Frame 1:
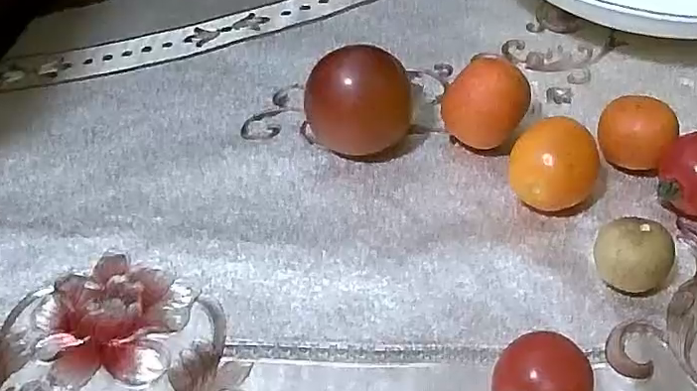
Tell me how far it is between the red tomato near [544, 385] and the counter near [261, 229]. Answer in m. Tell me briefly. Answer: About 0.119 m apart.
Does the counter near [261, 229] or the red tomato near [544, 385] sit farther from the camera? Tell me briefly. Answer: The counter.
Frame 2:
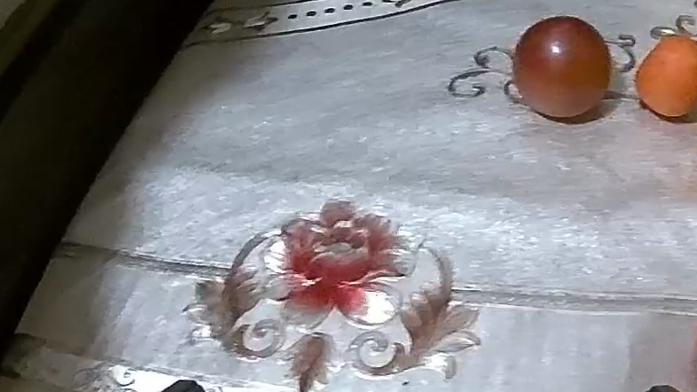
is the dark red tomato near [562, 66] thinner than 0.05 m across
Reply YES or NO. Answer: YES
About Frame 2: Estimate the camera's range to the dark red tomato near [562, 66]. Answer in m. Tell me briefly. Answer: Roughly 0.247 m.
